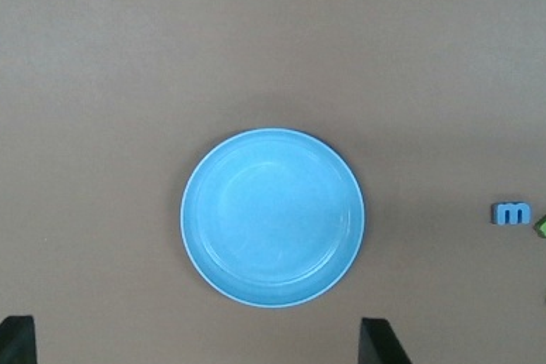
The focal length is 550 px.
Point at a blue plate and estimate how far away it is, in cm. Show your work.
Location: (273, 213)
Edge pixels: (181, 217), (363, 217)
Size in the image = 363 − 181 = 182 px
Actual size ≈ 19.9 cm
Depth = focal length × actual size / size in the image = 550 × 19.9 / 182 = 60.1 cm
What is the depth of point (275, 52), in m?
0.602
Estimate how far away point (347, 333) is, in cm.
63.2
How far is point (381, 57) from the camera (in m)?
0.599
